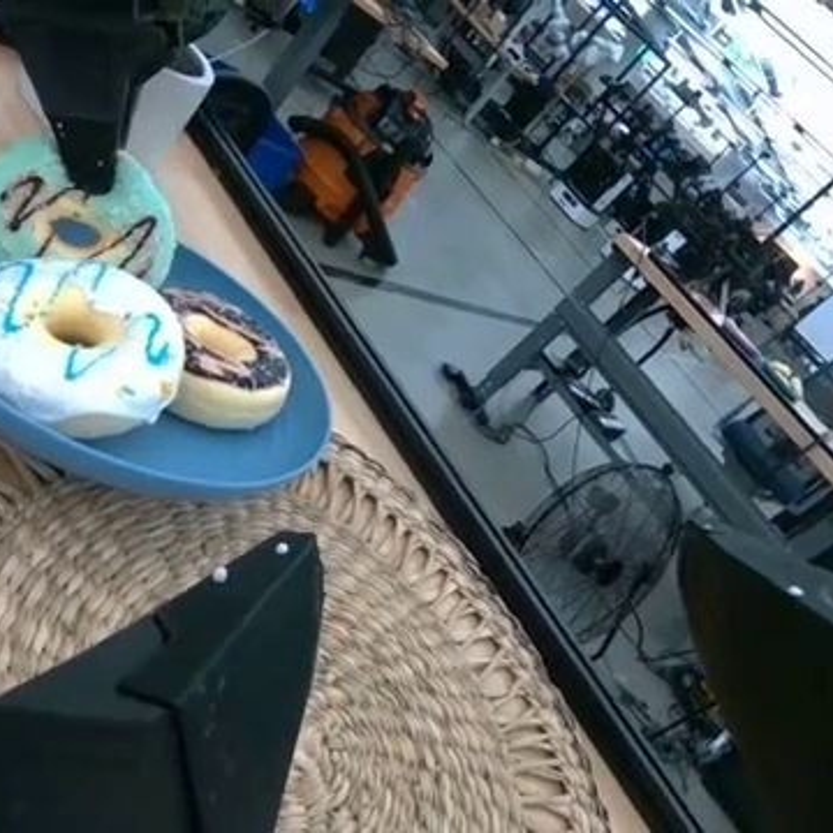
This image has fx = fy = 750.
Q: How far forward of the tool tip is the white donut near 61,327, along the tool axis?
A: 0.18 meters.
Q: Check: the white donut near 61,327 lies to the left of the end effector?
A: Yep.
